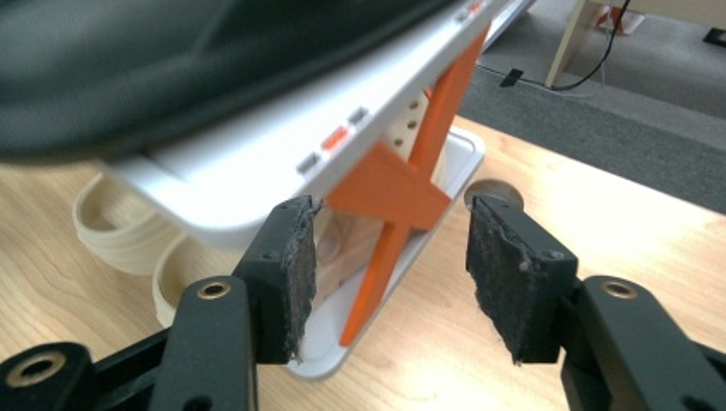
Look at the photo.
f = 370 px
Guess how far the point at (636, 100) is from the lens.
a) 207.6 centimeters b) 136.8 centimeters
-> b)
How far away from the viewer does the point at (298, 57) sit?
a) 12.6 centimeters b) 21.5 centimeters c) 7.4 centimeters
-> a)
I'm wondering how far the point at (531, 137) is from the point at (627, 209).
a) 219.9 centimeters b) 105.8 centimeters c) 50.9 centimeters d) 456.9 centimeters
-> b)
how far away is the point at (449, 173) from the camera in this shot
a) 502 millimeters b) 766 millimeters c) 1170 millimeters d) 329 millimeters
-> d)
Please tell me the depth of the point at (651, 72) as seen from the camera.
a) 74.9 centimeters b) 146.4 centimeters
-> b)
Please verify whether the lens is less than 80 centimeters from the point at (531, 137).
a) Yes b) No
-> b)
